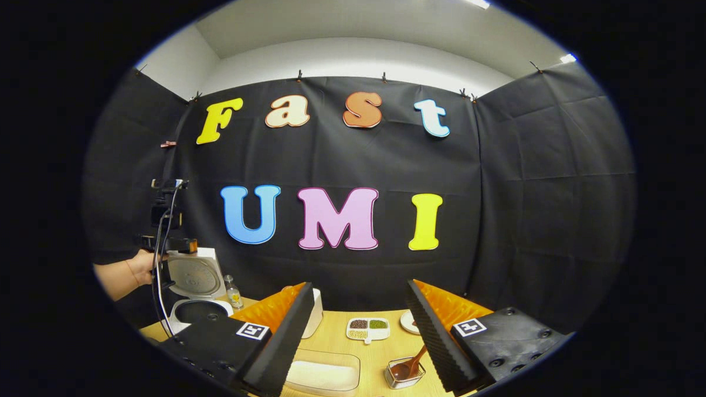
I want the one farther from the camera, pixel column 320, row 300 or pixel column 389, row 204. Answer in JSON.

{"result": "pixel column 389, row 204"}

How far off is pixel column 481, row 288 from whoever took this picture (centimeters)? A rough figure will do. Answer in JSON.

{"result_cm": 76}

Tell me if pixel column 363, row 72 is beyond 200 centimetres from the camera. Answer in JSON.

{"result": false}

how far is pixel column 320, row 300 from pixel column 259, row 143 in real life
[centimeters] A rough figure will do. Answer in JSON.

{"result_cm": 87}

Along the viewing direction, how far away is pixel column 482, row 300 (centimeters)? A rough figure will do. Answer in JSON.

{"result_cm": 72}

What depth would a depth sensor at the camera report for pixel column 259, row 143 (centimeters)? A rough figure will do. Answer in JSON.

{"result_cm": 84}

Please tell me the depth of pixel column 441, row 110 as seen from the camera. [centimeters] A rough figure will do. Answer in JSON.

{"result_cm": 91}

